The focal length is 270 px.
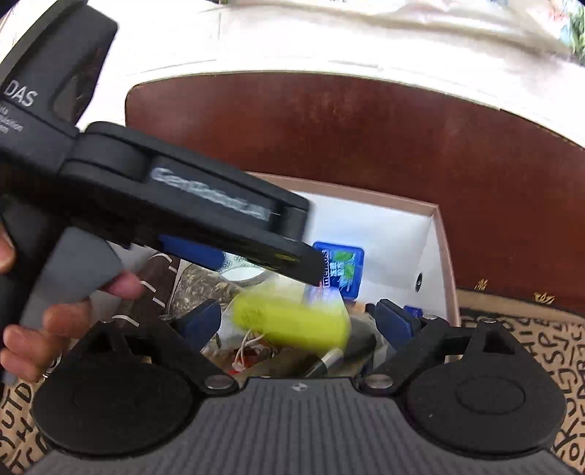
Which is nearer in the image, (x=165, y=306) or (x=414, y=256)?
(x=165, y=306)

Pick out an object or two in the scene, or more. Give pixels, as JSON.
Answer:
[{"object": "blurred yellow medicine box", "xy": [292, 320]}]

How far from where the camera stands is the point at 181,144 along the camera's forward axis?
0.331 meters

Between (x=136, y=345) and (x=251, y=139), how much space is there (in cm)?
27.3

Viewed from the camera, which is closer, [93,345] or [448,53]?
[93,345]

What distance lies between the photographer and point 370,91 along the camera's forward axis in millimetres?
239

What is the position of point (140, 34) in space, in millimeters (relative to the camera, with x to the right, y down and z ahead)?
(-241, -307, 275)

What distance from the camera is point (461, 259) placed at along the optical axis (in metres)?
0.288

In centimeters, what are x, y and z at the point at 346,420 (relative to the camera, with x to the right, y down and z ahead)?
(0.9, 3.6, 4.4)

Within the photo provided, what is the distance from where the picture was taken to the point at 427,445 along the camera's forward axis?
3.5cm

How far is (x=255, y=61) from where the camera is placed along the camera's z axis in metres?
0.271

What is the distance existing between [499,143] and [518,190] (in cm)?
5.9

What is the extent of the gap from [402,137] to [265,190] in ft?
0.736

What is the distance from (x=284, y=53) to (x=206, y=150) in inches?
6.11

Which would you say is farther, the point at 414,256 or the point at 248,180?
the point at 414,256

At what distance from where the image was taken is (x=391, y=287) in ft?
1.028

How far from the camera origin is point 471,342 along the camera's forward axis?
0.069 m

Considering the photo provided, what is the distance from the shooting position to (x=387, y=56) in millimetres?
232
